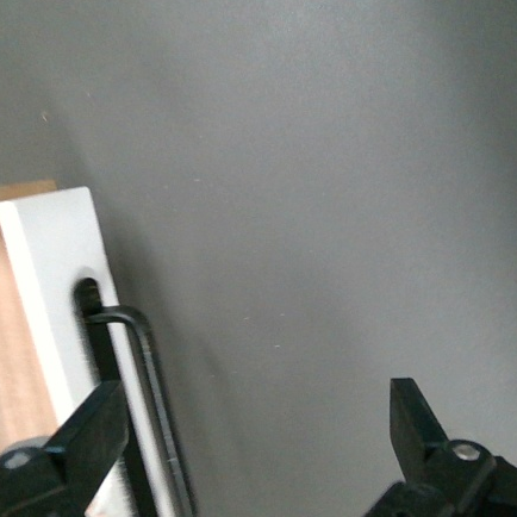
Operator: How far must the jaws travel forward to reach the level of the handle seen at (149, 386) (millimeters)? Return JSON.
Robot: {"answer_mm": 117}
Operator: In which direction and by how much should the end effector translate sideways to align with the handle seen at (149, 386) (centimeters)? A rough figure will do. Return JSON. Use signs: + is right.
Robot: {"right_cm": -8}
